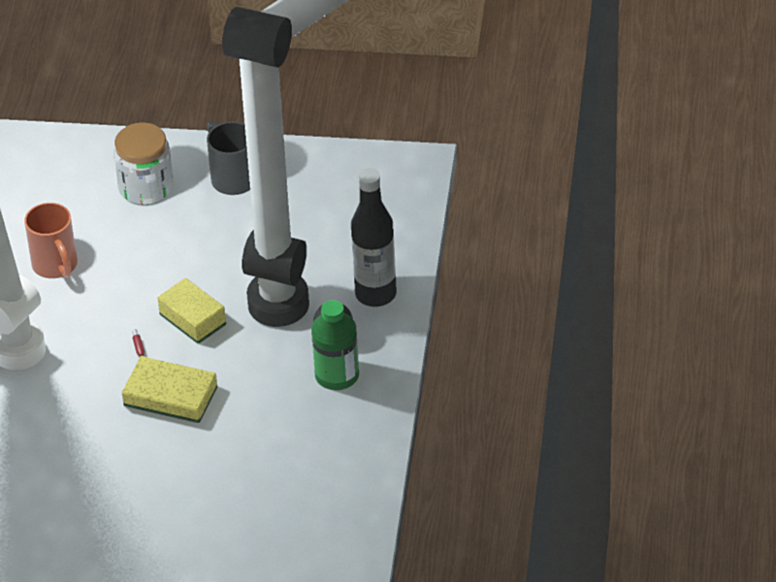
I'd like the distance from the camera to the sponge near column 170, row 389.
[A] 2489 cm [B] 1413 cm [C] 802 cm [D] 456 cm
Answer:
[D] 456 cm
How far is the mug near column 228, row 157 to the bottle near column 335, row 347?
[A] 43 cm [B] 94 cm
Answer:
[A] 43 cm
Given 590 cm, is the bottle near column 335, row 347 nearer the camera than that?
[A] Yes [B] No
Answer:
[A] Yes
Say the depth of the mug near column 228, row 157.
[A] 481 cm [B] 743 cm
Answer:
[A] 481 cm
